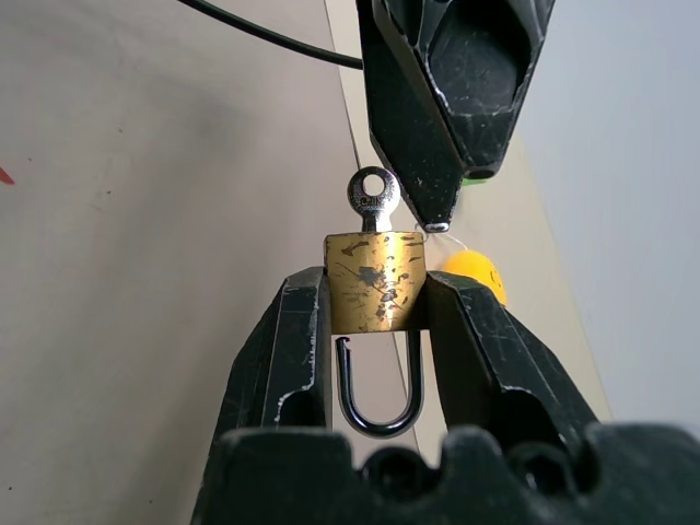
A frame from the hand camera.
Q1. Say the depth of the brass padlock located at (375, 280). In mm, please. Answer in JSON.
A1. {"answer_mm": 102}

Q2. So how far away from us is the spot at (121, 321) in this picture (mm)? Answer in JSON.
A2. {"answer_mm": 160}

Q3. Identify whichever of the spot at (234, 86) and the spot at (130, 347) lies farther from the camera. Answer in JSON.
A3. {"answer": "spot at (234, 86)"}

Q4. Estimate the distance from the camera to the spot at (222, 161). In mm, please. Answer in JSON.
A4. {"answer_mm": 213}

